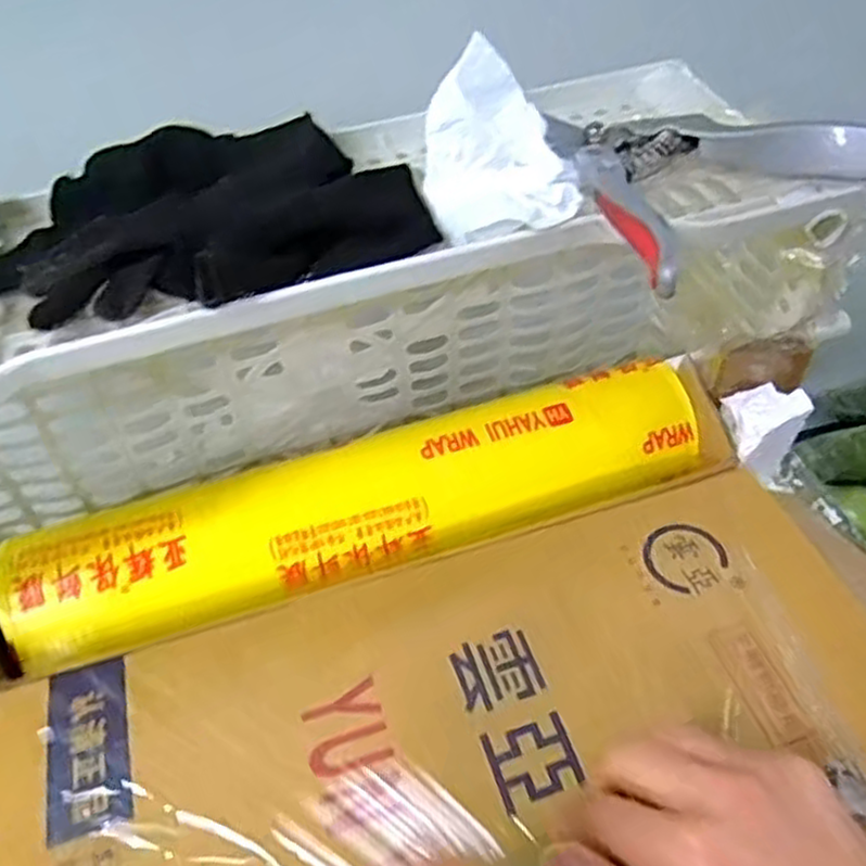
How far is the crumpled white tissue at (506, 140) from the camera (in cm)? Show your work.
Opposite edges: (468, 42), (575, 216)
Real span ≈ 9.7 cm
Span in pixels = √((575 - 468)² + (216 - 42)²) = 204 px
Focal length ≈ 800 px
Depth = focal length × real span / span in pixels = 800 × 9.7 / 204 = 38.0 cm
